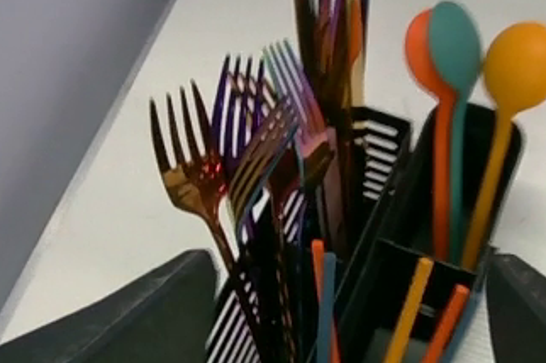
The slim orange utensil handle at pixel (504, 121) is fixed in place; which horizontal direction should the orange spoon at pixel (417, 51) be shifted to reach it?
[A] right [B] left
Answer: [A] right
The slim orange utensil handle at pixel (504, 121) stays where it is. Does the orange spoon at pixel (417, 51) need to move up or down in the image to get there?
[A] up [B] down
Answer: [B] down
